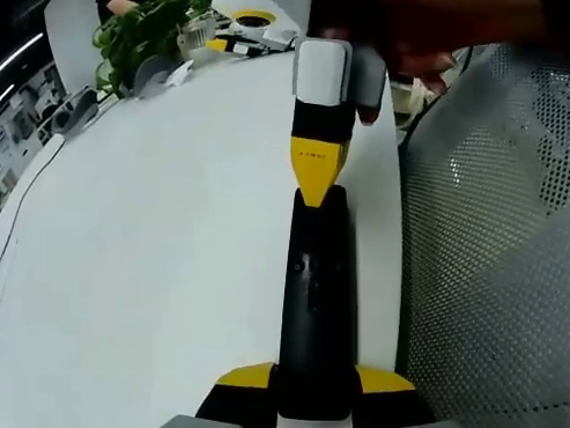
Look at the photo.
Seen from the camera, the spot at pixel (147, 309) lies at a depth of 14.3 centimetres.
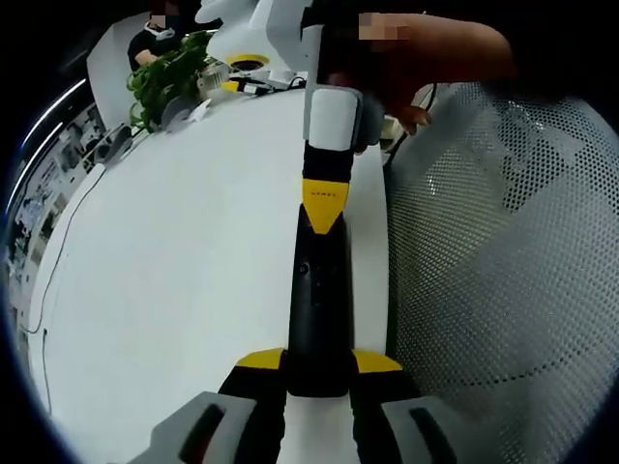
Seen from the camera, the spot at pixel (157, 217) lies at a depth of 19.1 centimetres.
